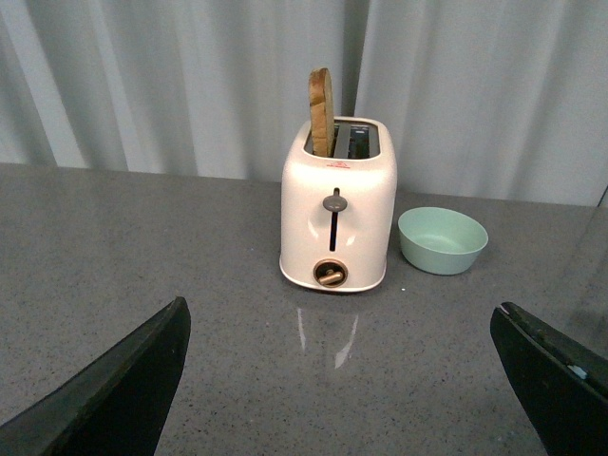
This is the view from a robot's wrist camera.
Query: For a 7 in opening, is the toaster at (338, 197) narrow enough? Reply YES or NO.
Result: YES
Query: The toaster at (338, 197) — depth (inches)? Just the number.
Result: 14.6
